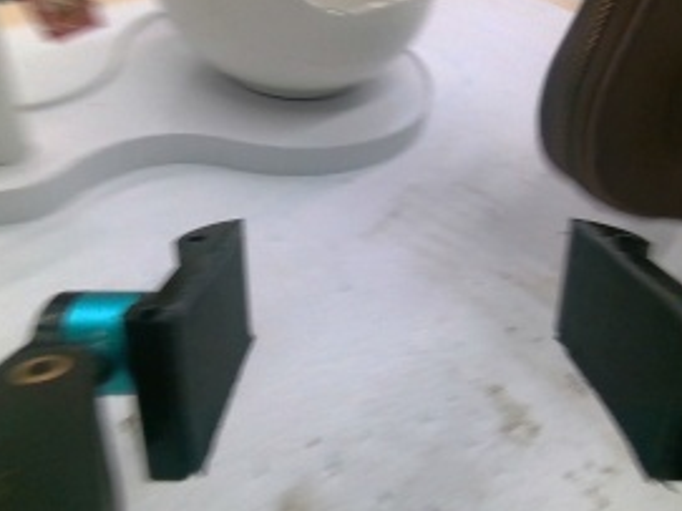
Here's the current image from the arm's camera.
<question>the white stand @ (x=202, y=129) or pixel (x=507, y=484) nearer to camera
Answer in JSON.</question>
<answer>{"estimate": "pixel (x=507, y=484)"}</answer>
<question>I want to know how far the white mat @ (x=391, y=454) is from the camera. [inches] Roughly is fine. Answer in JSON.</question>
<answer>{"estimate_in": 6}</answer>
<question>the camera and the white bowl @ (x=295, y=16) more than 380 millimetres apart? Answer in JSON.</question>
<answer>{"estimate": false}</answer>
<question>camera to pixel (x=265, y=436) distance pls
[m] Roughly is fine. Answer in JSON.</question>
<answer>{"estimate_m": 0.16}</answer>
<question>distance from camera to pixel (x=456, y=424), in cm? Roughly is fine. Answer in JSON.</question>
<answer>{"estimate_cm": 17}</answer>
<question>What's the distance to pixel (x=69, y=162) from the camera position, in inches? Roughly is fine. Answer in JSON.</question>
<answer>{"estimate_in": 9}</answer>
